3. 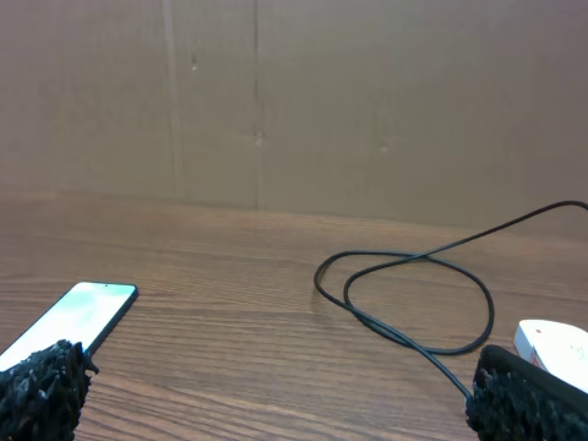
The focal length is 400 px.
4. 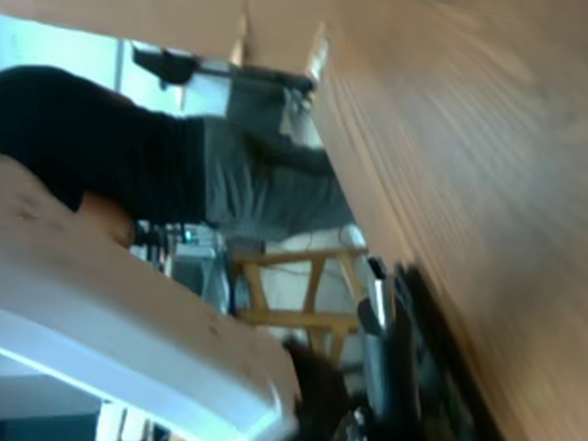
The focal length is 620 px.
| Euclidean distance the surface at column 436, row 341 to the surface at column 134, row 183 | 45.6 in |
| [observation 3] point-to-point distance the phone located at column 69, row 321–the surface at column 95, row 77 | 16.8 in |
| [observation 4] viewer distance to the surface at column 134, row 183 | 59.9 in |
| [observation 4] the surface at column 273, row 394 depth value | 13.4 in |
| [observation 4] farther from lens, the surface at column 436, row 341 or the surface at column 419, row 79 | the surface at column 419, row 79 |
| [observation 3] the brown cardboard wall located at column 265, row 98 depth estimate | 23.3 in |
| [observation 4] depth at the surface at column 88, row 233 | 12.0 in |
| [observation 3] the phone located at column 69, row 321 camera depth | 15.0 in |
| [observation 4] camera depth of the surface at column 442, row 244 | 19.4 in |
